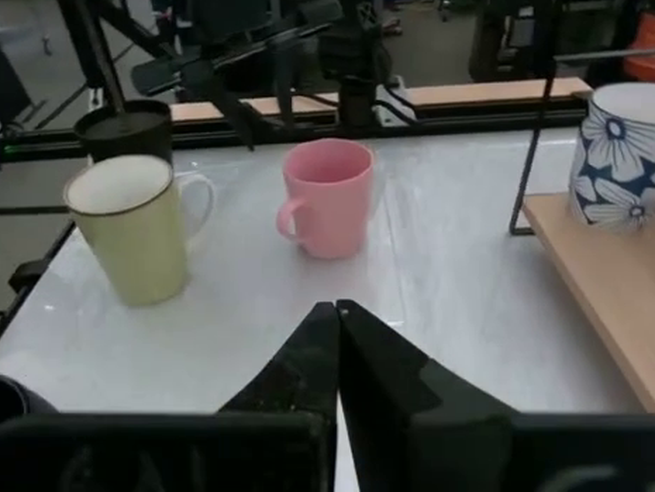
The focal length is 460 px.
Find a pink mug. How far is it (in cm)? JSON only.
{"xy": [328, 167], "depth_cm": 46.8}
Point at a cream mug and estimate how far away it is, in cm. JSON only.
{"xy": [121, 195], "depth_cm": 38.5}
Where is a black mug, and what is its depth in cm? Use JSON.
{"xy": [114, 134], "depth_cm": 53.8}
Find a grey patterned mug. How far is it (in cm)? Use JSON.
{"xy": [650, 123], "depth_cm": 32.1}
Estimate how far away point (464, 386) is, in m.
0.06
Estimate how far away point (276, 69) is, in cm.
38.5
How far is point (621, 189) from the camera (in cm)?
35.8
